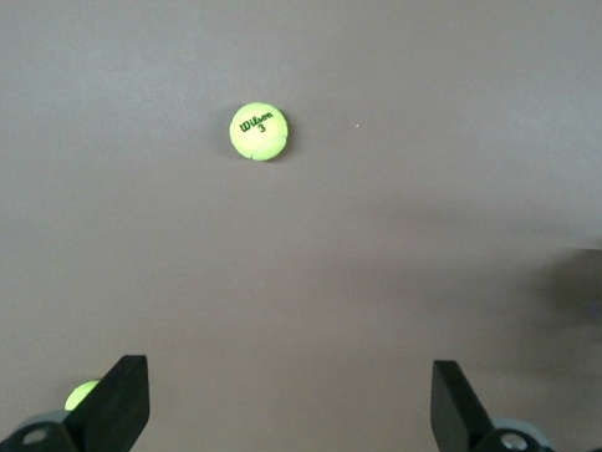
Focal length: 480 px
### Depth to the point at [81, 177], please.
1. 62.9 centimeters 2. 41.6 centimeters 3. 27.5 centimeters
1. 62.9 centimeters

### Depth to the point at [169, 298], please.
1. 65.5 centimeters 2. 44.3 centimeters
1. 65.5 centimeters

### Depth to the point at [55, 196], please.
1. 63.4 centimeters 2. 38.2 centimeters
1. 63.4 centimeters

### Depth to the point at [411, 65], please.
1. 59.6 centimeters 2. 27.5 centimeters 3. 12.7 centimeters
1. 59.6 centimeters

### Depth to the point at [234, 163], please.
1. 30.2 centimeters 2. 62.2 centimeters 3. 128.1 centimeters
2. 62.2 centimeters

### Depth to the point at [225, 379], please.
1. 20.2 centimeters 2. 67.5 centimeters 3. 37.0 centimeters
2. 67.5 centimeters

